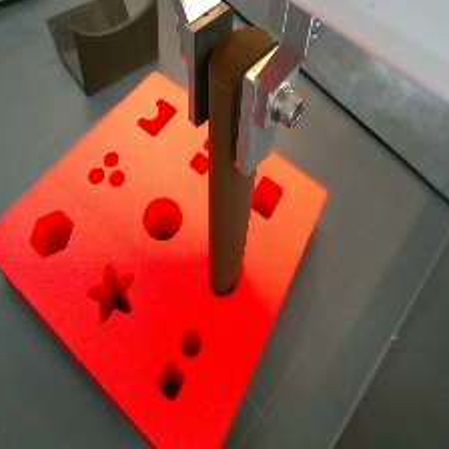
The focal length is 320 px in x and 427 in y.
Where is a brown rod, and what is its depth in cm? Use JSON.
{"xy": [231, 191], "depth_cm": 16.6}
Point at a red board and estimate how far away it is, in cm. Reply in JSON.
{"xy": [109, 249], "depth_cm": 26.8}
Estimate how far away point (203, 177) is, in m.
0.31
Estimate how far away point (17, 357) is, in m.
0.27
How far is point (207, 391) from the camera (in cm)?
22.2
